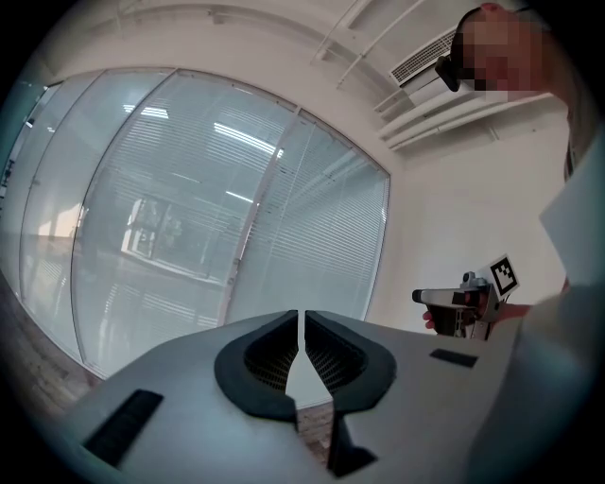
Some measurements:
Could you check which is nearer to the camera, the spot at (403, 167) or the spot at (311, 220)?
=> spot at (311, 220)
The spot at (386, 201) is it farther from camera than the spot at (210, 194)? Return a boolean.
=> True
Check which of the spot at (196, 312) and the spot at (383, 147) is farther from the camera.
=> spot at (383, 147)
Say the depth of the spot at (420, 217). In metres, please. Digits only.
=> 1.21
How far from the spot at (403, 167) is the spot at (420, 217)? In metres, please. Digits only.
=> 0.71
How far does the spot at (210, 194) sit from the spot at (386, 201)? In metres, please. Digits only.
=> 1.43
Checking: how far is the spot at (196, 312) from the spot at (311, 220)? In metres, please. Digits only.
=> 0.86
